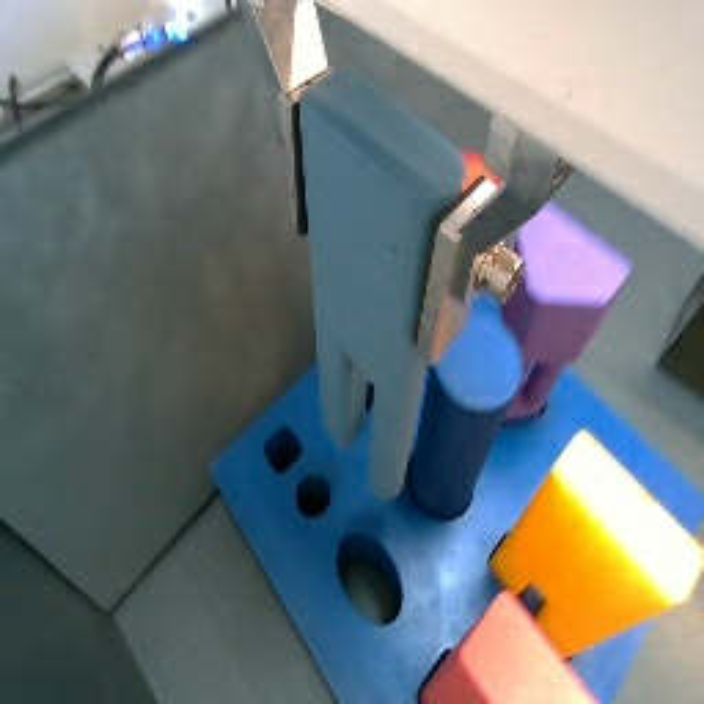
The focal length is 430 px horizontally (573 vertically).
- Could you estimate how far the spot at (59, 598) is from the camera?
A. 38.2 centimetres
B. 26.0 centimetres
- B
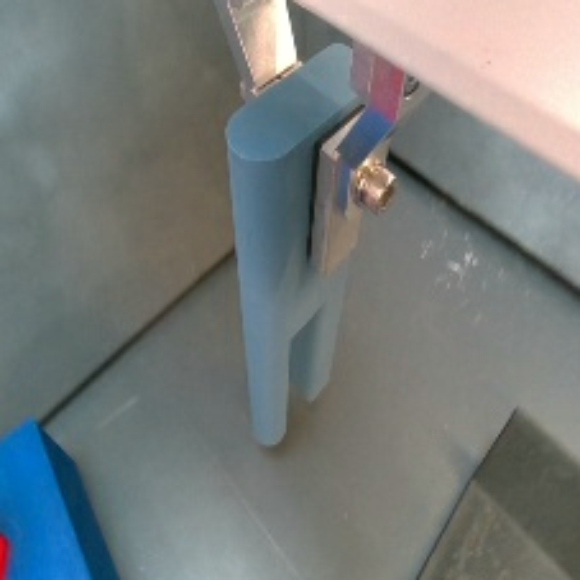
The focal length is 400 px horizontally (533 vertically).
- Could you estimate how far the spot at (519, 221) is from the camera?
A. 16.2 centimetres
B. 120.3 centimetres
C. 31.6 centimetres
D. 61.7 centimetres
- C
